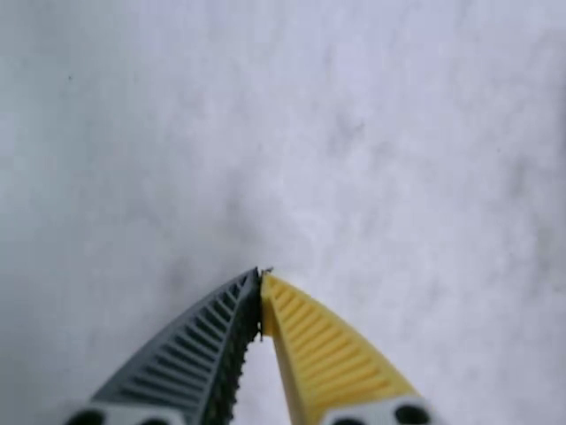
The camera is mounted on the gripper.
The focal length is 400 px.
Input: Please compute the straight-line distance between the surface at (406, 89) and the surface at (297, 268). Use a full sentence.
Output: In the real scene, the surface at (406, 89) and the surface at (297, 268) are separated by 7 cm, point to point.
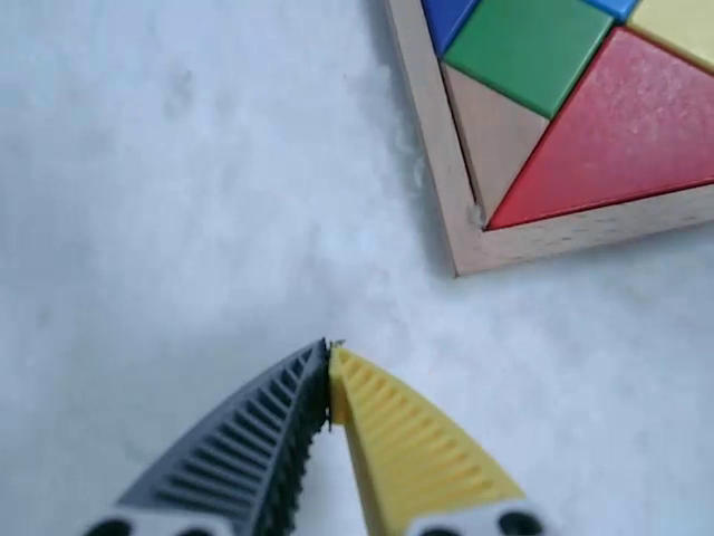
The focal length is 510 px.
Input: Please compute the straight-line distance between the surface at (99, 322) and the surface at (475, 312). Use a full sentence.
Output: In the real scene, the surface at (99, 322) and the surface at (475, 312) are separated by 12 cm, point to point.
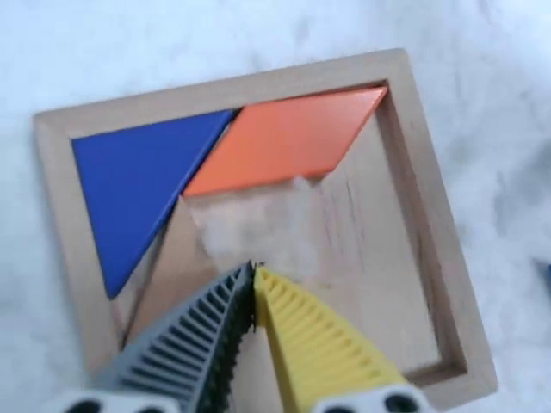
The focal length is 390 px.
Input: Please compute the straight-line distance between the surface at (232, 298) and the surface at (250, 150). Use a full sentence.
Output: In the real scene, the surface at (232, 298) and the surface at (250, 150) are separated by 4 cm, point to point.
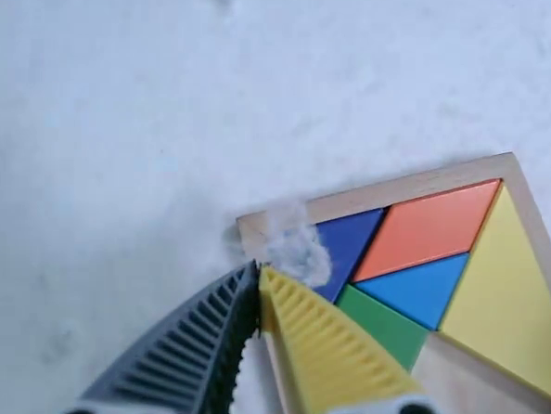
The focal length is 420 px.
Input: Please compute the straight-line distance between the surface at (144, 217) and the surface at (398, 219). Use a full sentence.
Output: In the real scene, the surface at (144, 217) and the surface at (398, 219) are separated by 9 cm, point to point.
